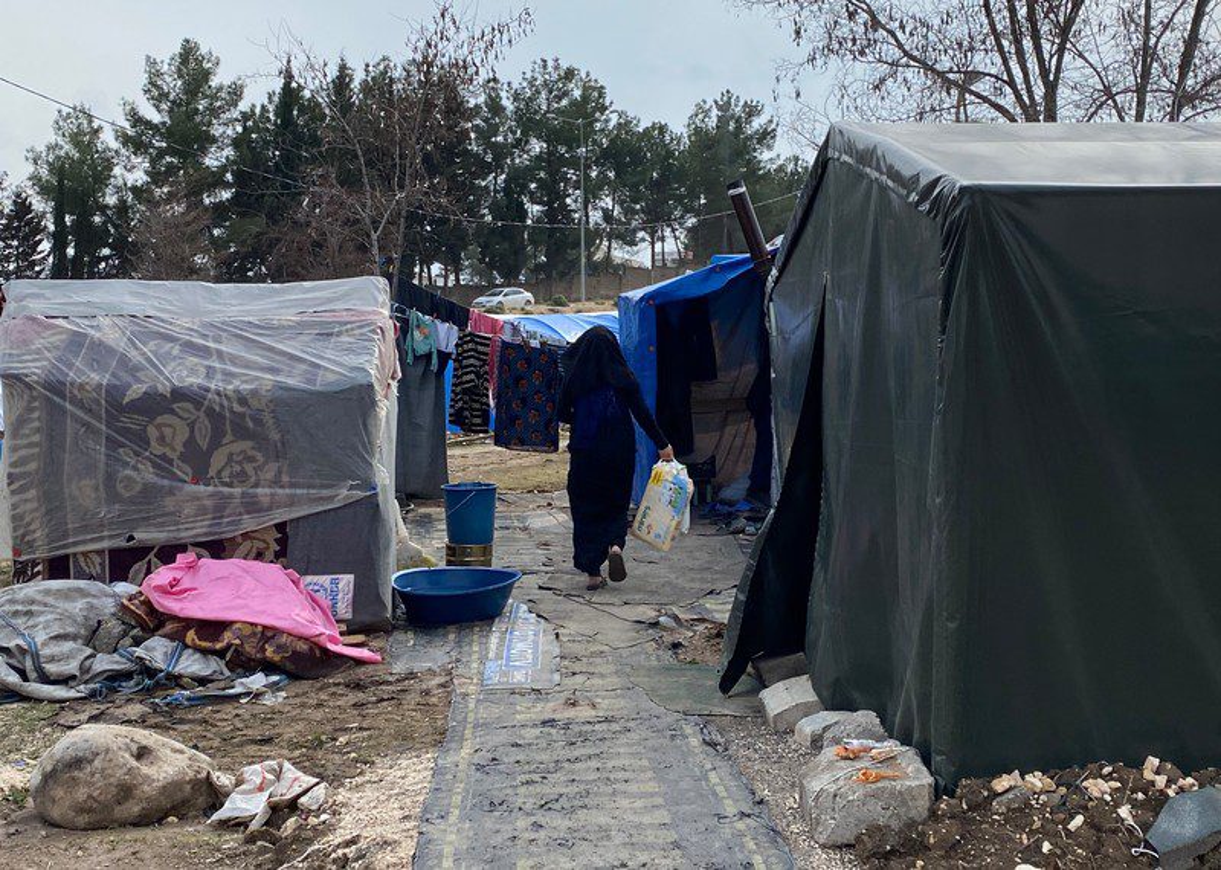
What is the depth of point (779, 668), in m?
5.34
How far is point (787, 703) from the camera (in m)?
4.70
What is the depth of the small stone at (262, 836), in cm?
375.2
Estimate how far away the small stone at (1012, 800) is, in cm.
334.6
